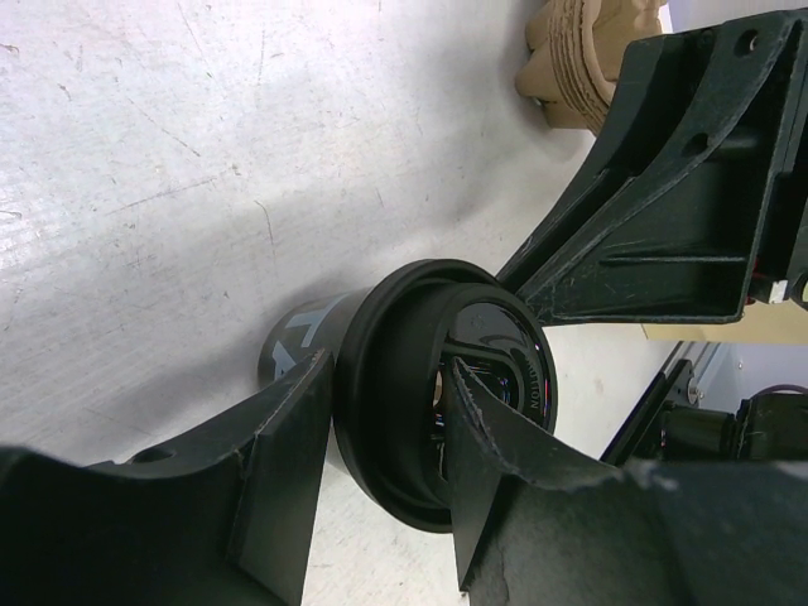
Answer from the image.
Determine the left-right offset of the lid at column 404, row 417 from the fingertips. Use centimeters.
0.6 centimetres to the right
